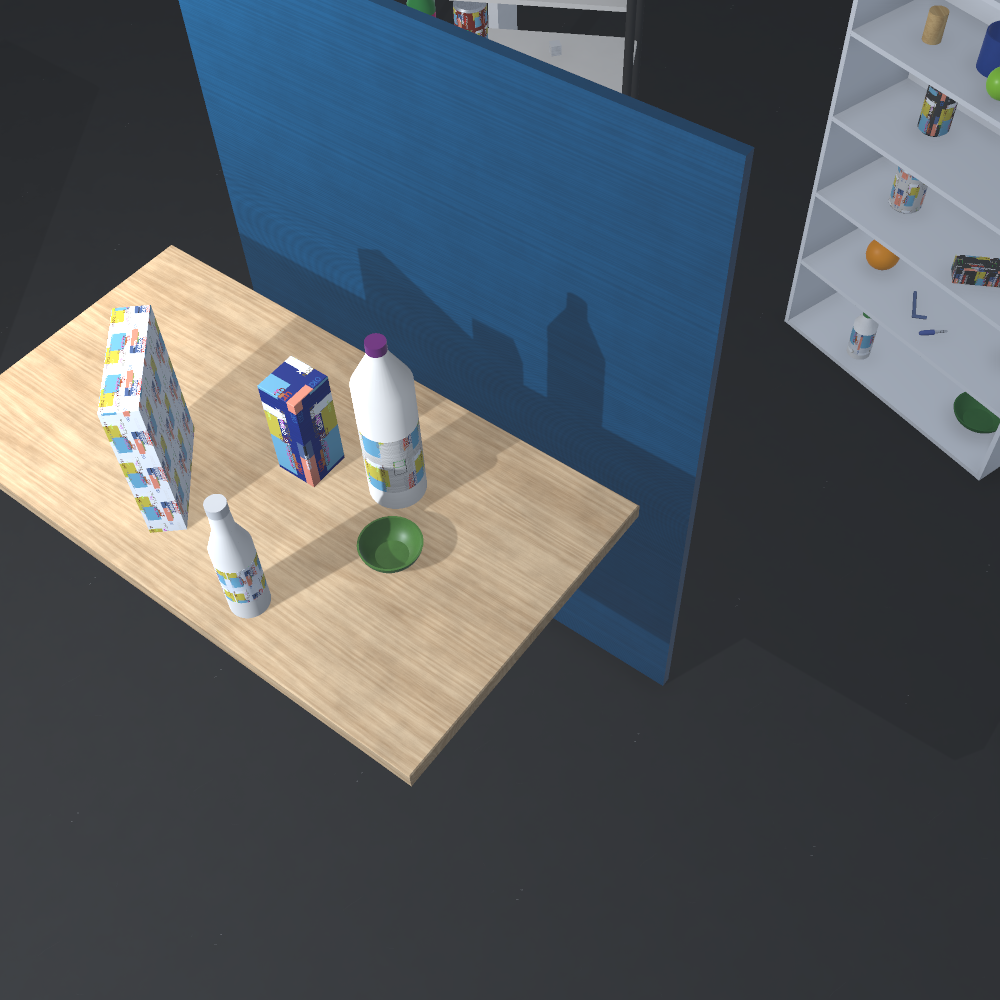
Q1. distance camera the bowl @ (390, 544)
A1. 1.79 meters

Q2. depth from camera for pixel (170, 482)
A2. 1.75 meters

Q3. How far does the bottle @ (235, 561) lie from the point of view of this shot?
A3. 1.62 meters

Q4. How far does the bottle @ (235, 561) sit from the bowl @ (390, 544)?
A4. 0.26 meters

Q5. Estimate the distance between the camera and the box @ (302, 420).
A5. 1.75 meters

Q6. Say the depth of pixel (187, 490).
A6. 1.85 meters

Q7. 1 meter — is pixel (281, 432) closer than that to the camera? Yes or no?
A7. no

Q8. Which one's further back, pixel (150, 366) or pixel (988, 553)?
A8. pixel (988, 553)

